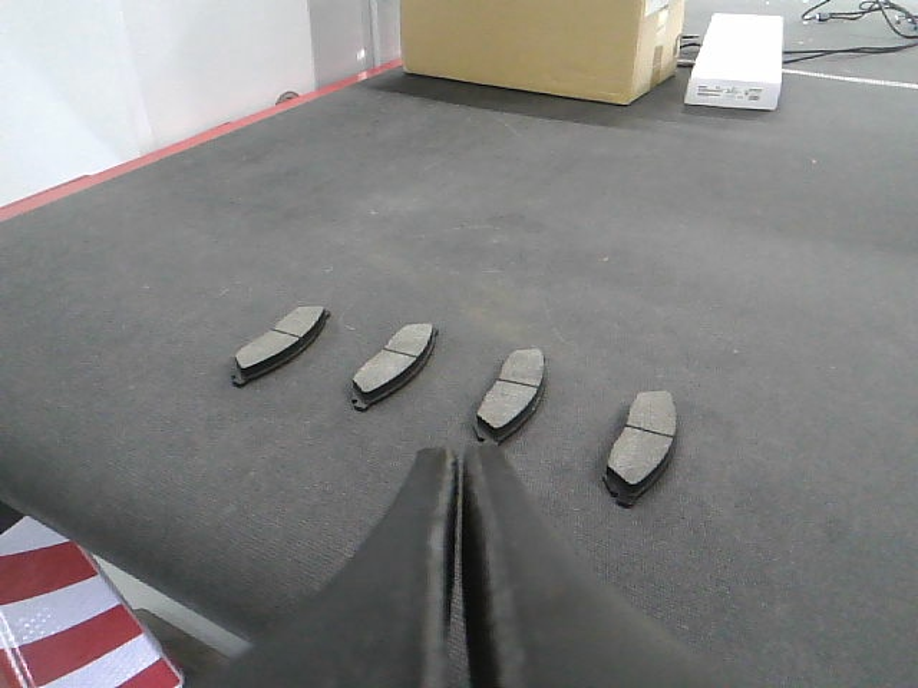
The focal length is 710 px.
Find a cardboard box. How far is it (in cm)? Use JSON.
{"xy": [607, 50], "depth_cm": 114.3}
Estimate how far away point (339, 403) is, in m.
0.539
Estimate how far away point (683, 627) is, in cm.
38.0
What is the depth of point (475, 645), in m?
0.099
